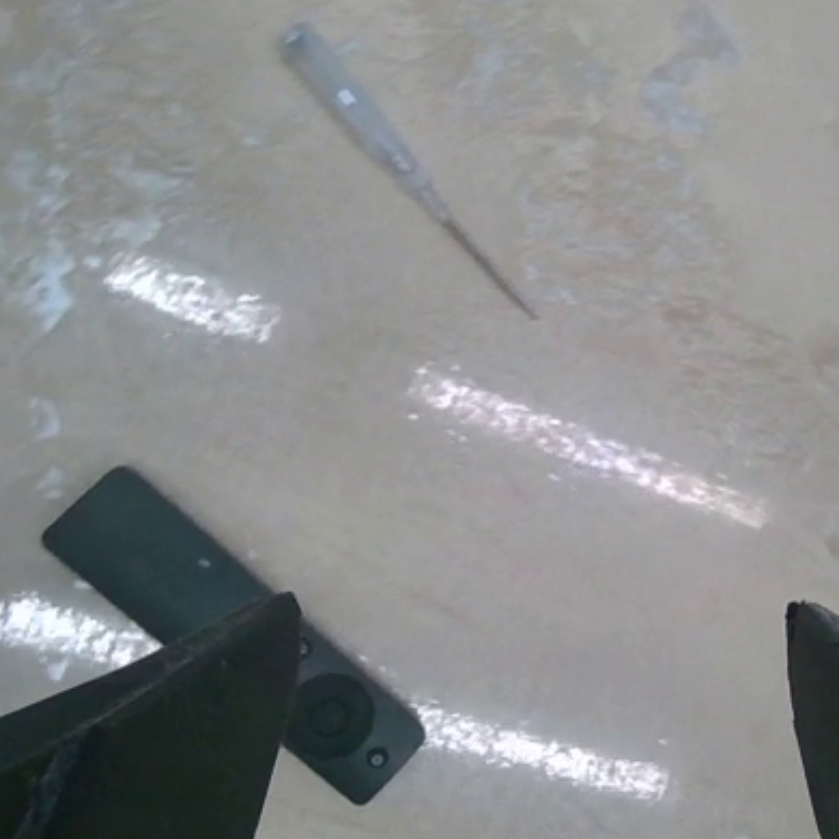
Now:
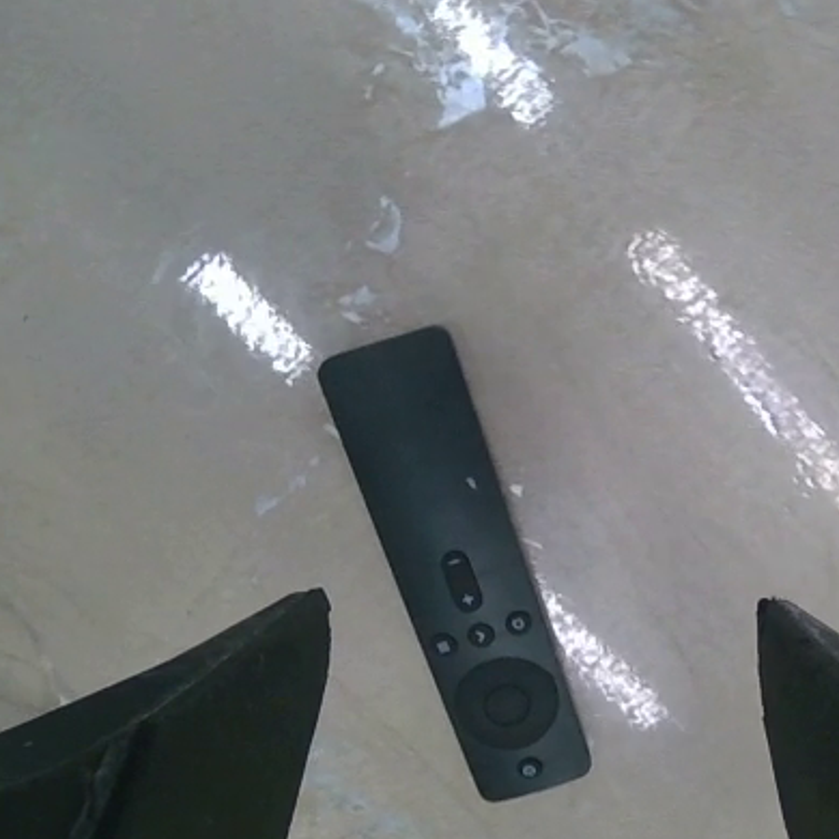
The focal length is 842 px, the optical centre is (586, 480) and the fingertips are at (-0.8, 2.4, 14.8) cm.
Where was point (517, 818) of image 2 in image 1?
[400, 810]
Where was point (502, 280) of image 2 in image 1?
[153, 412]
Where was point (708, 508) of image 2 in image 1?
[401, 495]
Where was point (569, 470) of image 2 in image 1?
[281, 520]
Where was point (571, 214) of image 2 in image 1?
[178, 343]
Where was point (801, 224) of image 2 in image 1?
[347, 269]
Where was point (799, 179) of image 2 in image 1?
[327, 242]
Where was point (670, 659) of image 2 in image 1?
[445, 620]
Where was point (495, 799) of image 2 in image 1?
[367, 799]
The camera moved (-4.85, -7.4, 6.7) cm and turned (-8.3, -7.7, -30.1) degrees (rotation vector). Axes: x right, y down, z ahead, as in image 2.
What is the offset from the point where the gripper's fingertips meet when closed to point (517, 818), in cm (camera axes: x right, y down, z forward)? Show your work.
In image 1: (400, 810)
Lens distortion: small
Without the rotation = (400, 810) rotated by (8.3, 7.7, 30.1) degrees = (416, 575)
Disparity in y = 575 - 818 = -243 px
Pixels from centre = 575 - 480 = 95 px
Depth = (focal length · move down - pixels from centre · move ahead) / disparity = (842 · (-7.4) - 95 · 6.7) / (-243) = (-6230.8 - 636.5) / (-243) = -6867.3 / (-243) = 28.3 cm
Right of the camera = (x - centre x) · depth / focal length = (517 - 586) · 28.3 / 842 = -2.3 cm
Down from the camera = (y - centre y) · depth / focal length = (818 - 480) · 28.3 / 842 = 11.4 cm
From the fingertips = (right, down, depth) - fingertips = (-2.3, 11.4, 28.3) - (-0.8, 2.4, 14.8) = (-1.5, 9.0, 13.5) cm
Is that point where the fingertips would close? no
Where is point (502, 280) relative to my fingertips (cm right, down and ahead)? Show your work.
In image 1: (153, 412)
Lens distortion: small
Without the rotation = (153, 412) rotated by (8.3, 7.7, 30.1) degrees = (389, 120)
Disparity in y = 120 - 280 = -160 px
Pixels from centre = 120 - 480 = -360 px
Depth = (focal length · move down - pixels from centre · move ahead) / disparity = (842 · (-7.4) - (-360) · 6.7) / (-160) = (-6230.8 - (-2412)) / (-160) = -3818.8 / (-160) = 23.9 cm
Right of the camera = (x - centre x) · depth / focal length = (502 - 586) · 23.9 / 842 = -2.4 cm
Down from the camera = (y - centre y) · depth / focal length = (280 - 480) · 23.9 / 842 = -5.7 cm
From the fingertips = (right, down, depth) - fingertips = (-2.4, -5.7, 23.9) - (-0.8, 2.4, 14.8) = (-1.6, -8.1, 9.1) cm
Is that point where the fingertips would close? no
